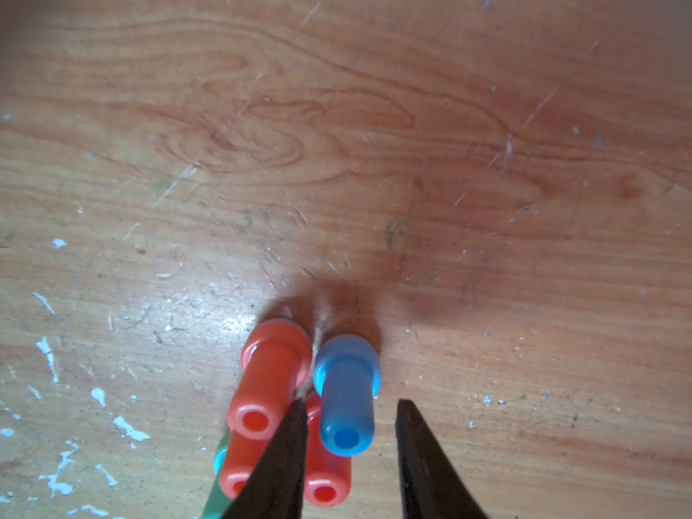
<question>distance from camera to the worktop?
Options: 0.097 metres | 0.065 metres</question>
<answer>0.097 metres</answer>
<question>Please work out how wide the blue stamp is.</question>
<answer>0.019 metres</answer>
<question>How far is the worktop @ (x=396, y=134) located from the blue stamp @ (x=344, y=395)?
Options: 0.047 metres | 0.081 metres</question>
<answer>0.081 metres</answer>
